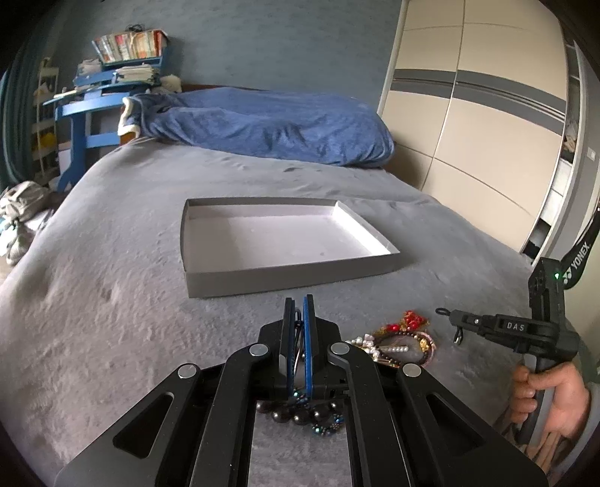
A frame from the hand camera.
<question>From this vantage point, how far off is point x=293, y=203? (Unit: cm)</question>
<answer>42.3 centimetres</answer>
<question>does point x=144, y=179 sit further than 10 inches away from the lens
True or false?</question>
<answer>true</answer>
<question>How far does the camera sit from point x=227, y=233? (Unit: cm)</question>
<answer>33.9 centimetres</answer>
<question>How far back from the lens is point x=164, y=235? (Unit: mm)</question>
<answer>302 millimetres</answer>
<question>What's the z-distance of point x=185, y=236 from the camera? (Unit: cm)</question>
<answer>27.5 centimetres</answer>
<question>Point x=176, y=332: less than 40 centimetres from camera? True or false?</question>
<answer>true</answer>
